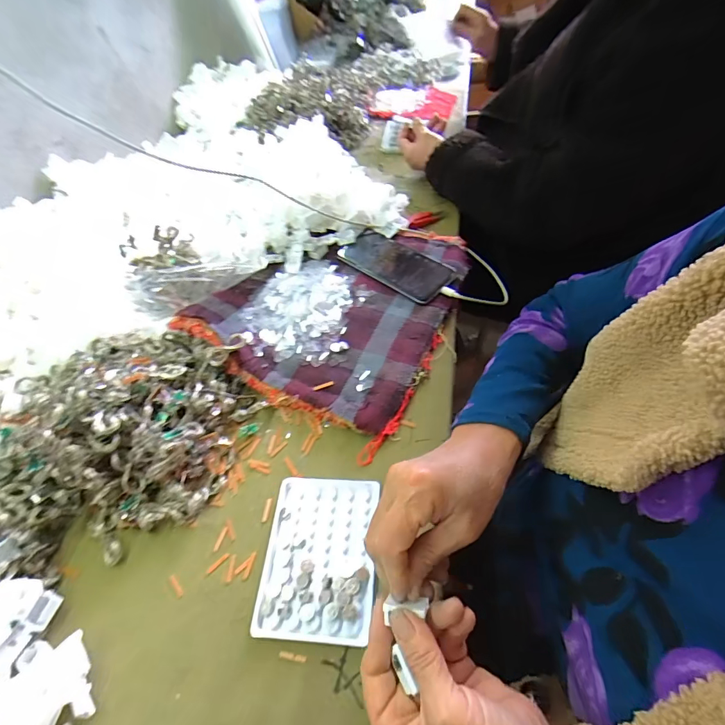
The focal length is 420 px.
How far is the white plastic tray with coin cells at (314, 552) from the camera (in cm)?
36.4
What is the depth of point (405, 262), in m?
0.57
